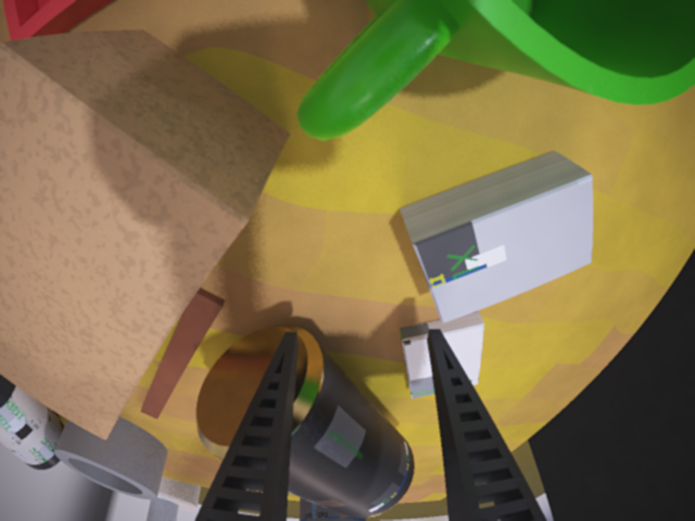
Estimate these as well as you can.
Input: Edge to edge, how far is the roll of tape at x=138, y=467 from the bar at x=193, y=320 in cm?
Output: 4.3
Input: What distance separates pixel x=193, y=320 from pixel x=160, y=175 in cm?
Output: 11.4
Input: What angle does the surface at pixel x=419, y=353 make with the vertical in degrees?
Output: 90
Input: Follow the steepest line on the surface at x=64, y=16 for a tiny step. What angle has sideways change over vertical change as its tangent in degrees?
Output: 1
